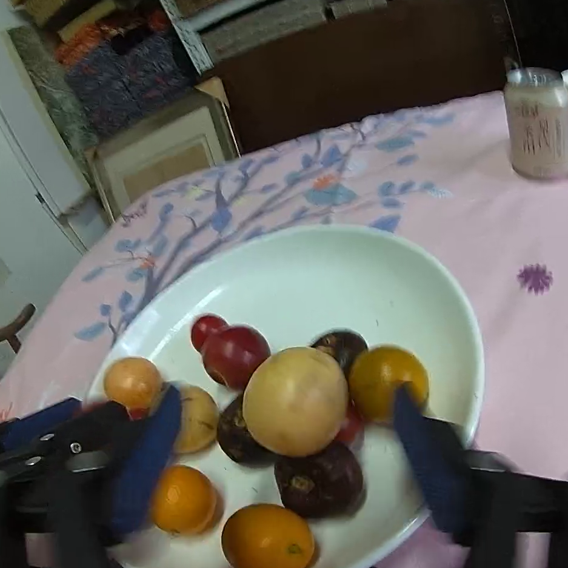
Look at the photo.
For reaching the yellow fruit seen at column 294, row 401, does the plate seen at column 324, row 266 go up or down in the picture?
Down
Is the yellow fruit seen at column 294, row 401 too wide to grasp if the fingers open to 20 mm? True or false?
True
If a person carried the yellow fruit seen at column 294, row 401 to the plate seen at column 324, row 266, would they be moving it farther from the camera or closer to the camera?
Farther
